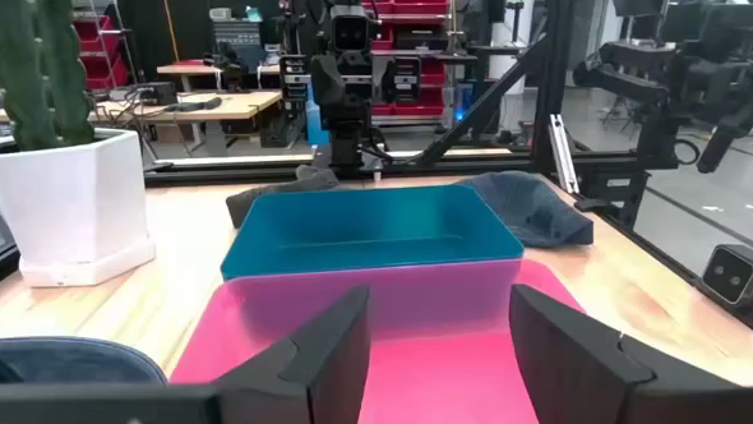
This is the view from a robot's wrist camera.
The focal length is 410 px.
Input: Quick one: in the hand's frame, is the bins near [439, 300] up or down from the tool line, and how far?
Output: 11.8 centimeters down
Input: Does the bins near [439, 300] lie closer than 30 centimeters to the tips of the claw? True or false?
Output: true
